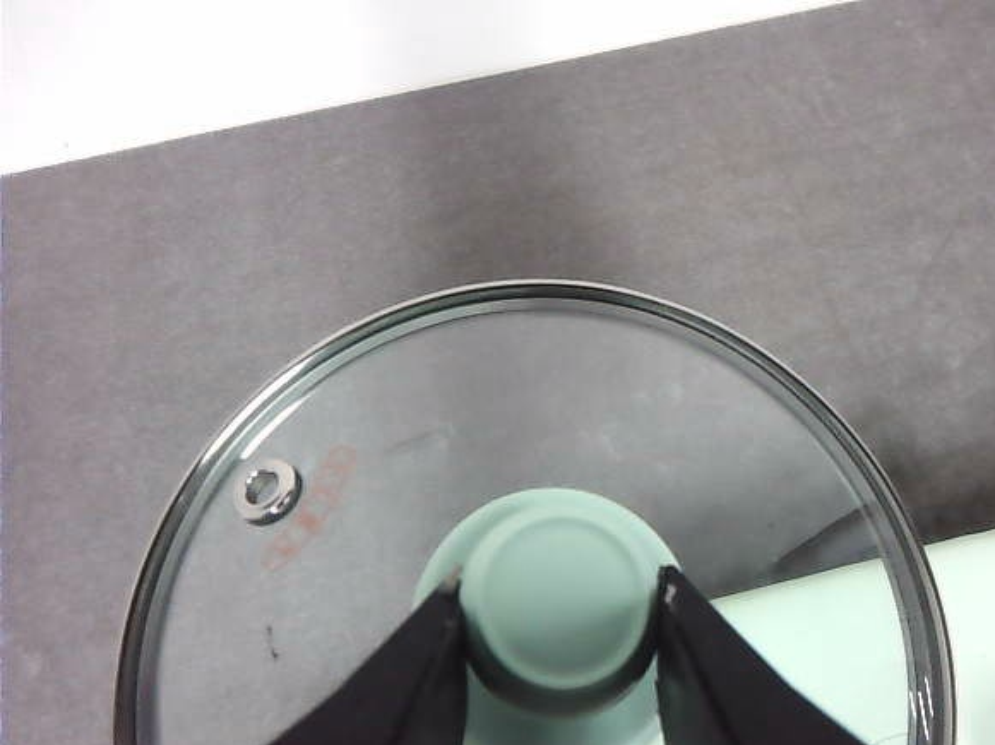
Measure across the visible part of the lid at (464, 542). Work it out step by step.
Real size ≈ 15.0 cm
Opposite edges: (151, 550), (911, 532)
Size in the image = √((911 − 151)² + (550 − 532)²) = 760 px
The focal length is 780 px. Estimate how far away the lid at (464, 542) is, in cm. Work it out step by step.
Depth = focal length × real size / size in the image = 780 × 15.0 / 760 = 15.4 cm
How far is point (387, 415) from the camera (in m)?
0.163
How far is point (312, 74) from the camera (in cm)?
43.5
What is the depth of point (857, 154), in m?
0.429
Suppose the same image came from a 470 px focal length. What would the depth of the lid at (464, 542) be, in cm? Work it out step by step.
Depth = focal length × real size / size in the image = 470 × 15.0 / 760 = 9.3 cm
